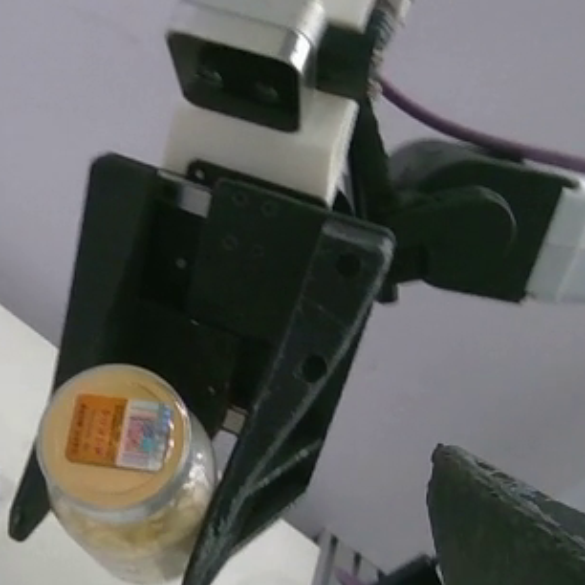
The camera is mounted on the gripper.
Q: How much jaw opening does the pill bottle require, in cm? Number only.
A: 5.2
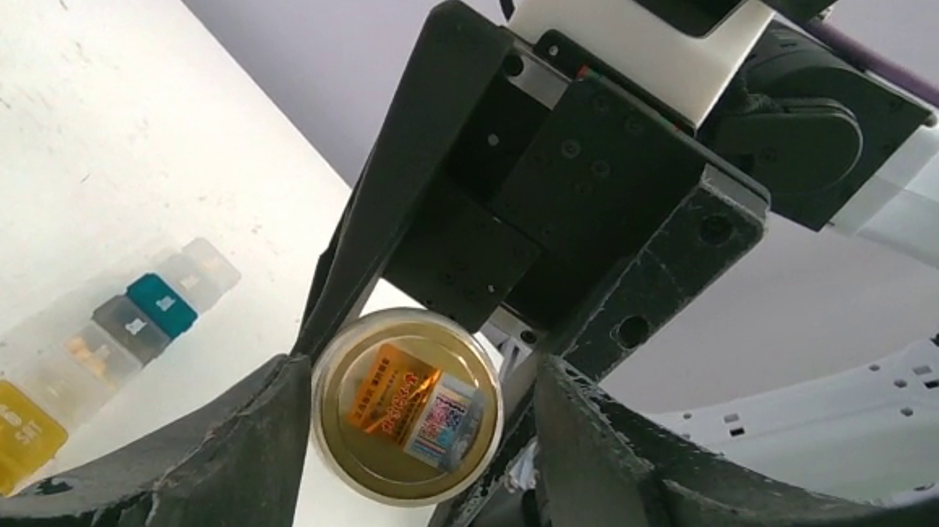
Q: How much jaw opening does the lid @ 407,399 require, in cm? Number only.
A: 3.9
